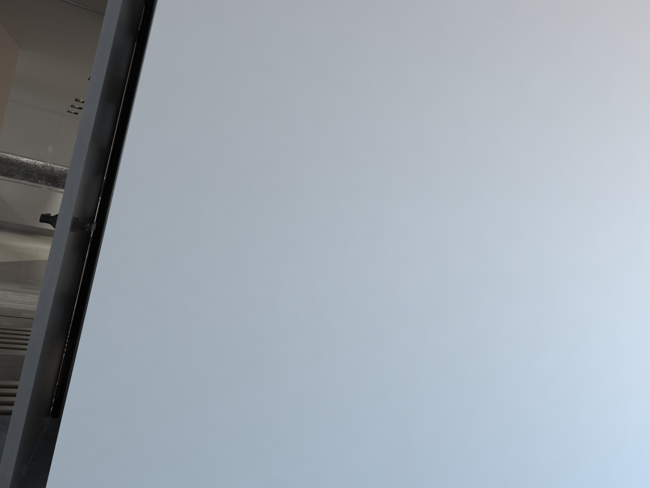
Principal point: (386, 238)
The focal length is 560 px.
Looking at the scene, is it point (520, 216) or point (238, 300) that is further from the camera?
point (520, 216)

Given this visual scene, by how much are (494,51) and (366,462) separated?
1304mm

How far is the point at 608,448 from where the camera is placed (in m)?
2.04

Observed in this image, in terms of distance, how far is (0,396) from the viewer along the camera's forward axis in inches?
109

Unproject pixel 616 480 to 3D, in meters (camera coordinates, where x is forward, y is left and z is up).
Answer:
(2.06, -0.85, -0.89)

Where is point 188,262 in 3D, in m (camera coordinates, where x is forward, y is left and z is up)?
(1.40, 0.50, -0.06)

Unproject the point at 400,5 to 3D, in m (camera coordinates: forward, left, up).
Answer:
(1.60, -0.04, 0.67)

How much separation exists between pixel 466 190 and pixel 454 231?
131mm

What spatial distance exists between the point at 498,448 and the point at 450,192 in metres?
0.85

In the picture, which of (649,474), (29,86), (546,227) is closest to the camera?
(546,227)

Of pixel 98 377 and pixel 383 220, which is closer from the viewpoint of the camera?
pixel 98 377

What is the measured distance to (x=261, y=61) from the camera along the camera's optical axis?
1.45 metres

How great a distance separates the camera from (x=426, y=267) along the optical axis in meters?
1.68

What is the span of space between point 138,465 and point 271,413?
344 millimetres

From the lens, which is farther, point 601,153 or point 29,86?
point 29,86

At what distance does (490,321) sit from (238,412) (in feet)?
2.68

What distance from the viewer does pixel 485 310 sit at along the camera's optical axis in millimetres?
1780

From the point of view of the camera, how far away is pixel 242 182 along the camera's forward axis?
145 cm

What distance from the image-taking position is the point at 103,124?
2119 mm

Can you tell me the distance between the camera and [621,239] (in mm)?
2002

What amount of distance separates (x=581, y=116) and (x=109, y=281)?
1527mm

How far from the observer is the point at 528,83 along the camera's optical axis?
1794 millimetres

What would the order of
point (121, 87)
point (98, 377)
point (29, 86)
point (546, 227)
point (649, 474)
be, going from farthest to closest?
point (29, 86)
point (121, 87)
point (649, 474)
point (546, 227)
point (98, 377)
